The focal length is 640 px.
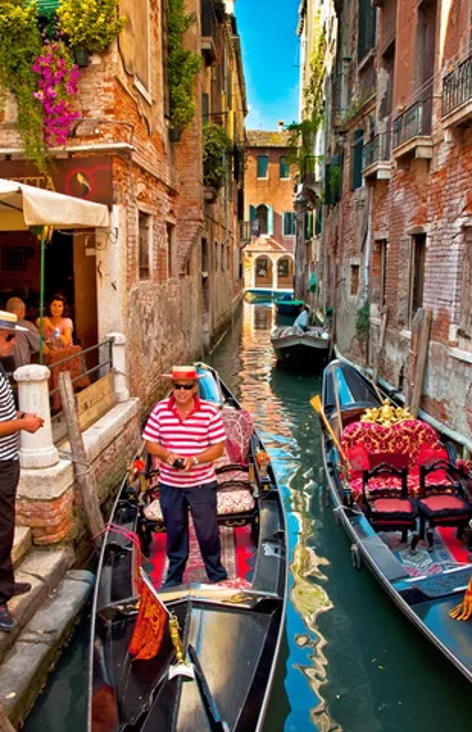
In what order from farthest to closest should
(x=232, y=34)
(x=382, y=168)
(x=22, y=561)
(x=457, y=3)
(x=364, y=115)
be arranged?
(x=232, y=34), (x=364, y=115), (x=382, y=168), (x=457, y=3), (x=22, y=561)

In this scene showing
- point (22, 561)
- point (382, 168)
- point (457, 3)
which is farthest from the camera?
point (382, 168)

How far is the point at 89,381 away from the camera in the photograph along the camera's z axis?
21.5ft

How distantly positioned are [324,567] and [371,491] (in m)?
0.86

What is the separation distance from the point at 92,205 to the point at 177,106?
394 cm

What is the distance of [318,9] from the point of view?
69.2 feet

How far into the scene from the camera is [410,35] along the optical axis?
8411 mm

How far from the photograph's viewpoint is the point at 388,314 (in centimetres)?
943

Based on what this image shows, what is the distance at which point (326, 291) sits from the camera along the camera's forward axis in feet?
58.1

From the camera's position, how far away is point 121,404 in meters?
6.60

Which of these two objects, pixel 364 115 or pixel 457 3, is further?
pixel 364 115

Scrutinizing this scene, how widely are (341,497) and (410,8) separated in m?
6.76

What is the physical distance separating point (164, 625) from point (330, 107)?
15885mm

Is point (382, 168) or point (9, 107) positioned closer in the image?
point (9, 107)

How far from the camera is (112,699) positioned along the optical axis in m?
2.75

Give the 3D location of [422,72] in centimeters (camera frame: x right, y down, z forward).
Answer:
(239, -377, 817)

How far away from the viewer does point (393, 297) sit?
920cm

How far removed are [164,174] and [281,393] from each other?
16.5ft

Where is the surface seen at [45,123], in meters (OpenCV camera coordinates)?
(-1.83, -2.33, 6.10)

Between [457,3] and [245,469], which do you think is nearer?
[245,469]

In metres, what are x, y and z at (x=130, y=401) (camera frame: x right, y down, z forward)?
(-1.11, 0.37, 6.73)

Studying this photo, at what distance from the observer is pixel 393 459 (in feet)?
17.7

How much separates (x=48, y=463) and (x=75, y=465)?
367mm
